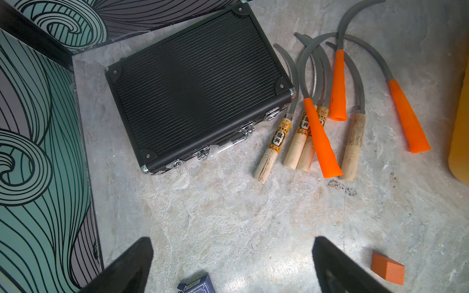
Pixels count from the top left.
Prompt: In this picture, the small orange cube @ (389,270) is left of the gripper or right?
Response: Right, I think.

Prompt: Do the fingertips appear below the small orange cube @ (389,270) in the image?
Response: No.

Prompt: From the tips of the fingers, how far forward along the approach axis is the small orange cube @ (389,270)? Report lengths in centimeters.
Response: Approx. 9.5 centimeters.

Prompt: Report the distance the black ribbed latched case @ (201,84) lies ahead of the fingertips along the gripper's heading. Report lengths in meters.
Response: 0.247 meters forward.

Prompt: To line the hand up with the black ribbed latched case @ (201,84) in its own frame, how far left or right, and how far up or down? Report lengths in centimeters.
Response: It's 5.4 centimeters to the left and 5.2 centimeters up in the gripper's frame.

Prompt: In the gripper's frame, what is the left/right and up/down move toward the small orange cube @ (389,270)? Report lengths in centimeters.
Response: The sideways and vertical offset from the gripper's axis to the small orange cube @ (389,270) is 26.3 centimeters to the right and 20.2 centimeters down.

